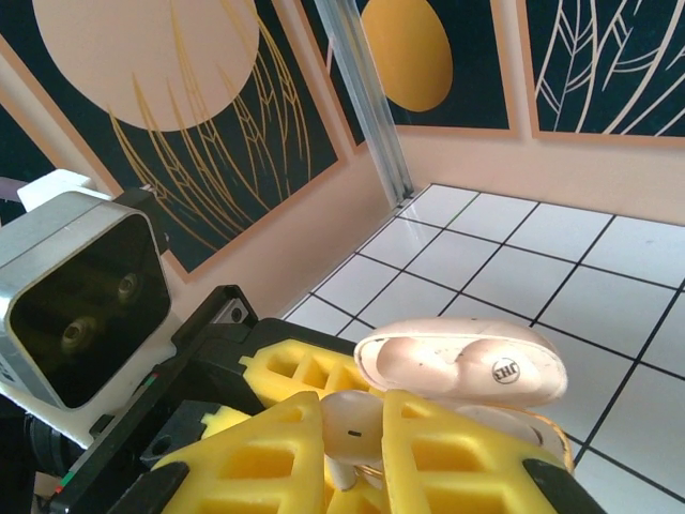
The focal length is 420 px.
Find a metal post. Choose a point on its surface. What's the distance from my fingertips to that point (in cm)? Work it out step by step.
Where the fingertips would meet: pixel (351, 417), depth ≈ 9.3 cm
Metal post: pixel (369, 107), depth ≈ 70.6 cm
Forward = object depth - fingertip depth = 70.6 - 9.3 = 61.3 cm
Right of the fingertips ≈ 4.4 cm
Down from the fingertips ≈ -29.2 cm
Distance = √(forward² + right² + down²) = √(61.3² + 4.4² + (-29.2)²) = 68.0 cm
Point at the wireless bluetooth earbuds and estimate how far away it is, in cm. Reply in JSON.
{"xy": [363, 421], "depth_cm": 8.9}
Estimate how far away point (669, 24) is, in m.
0.379
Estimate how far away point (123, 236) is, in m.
0.118
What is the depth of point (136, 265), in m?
0.124
